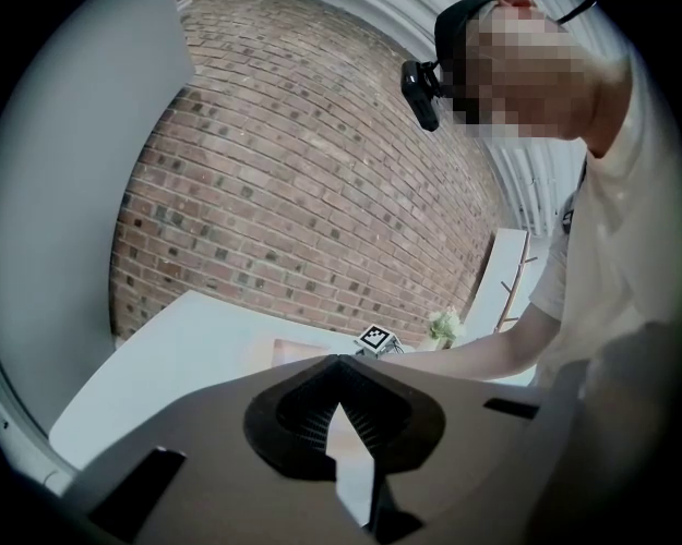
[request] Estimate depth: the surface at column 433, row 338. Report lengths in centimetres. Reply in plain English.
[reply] Estimated at 61.0cm.
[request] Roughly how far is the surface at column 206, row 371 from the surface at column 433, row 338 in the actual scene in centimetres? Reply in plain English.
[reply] My estimate is 76.4cm.
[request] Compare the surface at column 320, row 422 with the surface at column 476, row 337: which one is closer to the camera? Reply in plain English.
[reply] The surface at column 320, row 422 is closest.
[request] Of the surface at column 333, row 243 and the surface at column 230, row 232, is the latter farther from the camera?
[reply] nope
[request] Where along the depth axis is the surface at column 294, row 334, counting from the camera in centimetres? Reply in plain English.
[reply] The camera is 57.4cm from the surface at column 294, row 334.
